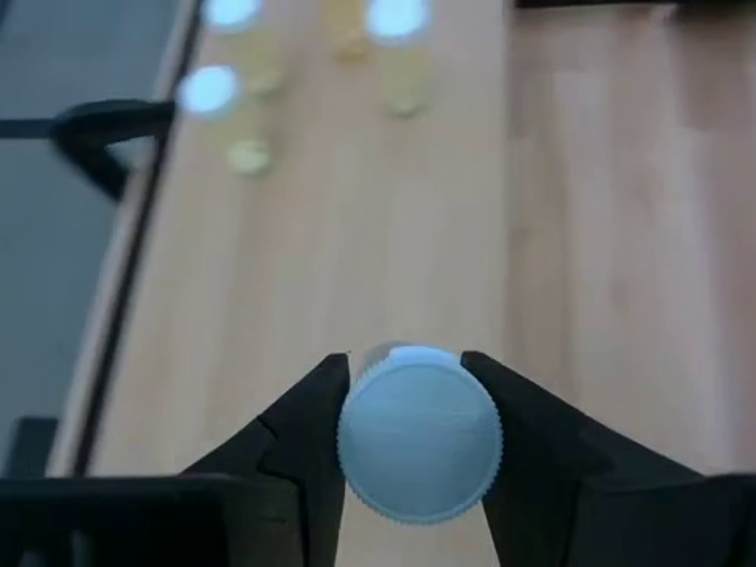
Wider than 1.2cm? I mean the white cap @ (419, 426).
Yes

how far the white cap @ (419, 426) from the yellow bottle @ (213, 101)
20.2cm

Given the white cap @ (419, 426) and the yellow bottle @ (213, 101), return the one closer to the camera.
The white cap

